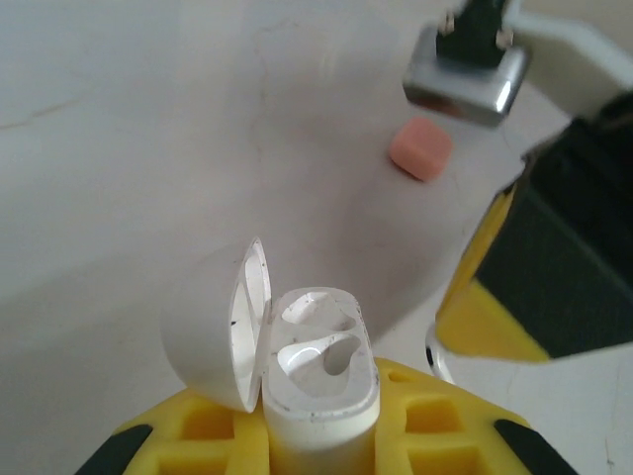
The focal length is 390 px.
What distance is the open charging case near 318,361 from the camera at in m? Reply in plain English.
The depth is 0.072 m.
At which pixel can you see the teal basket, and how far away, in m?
I can't tell, because I don't see any teal basket.
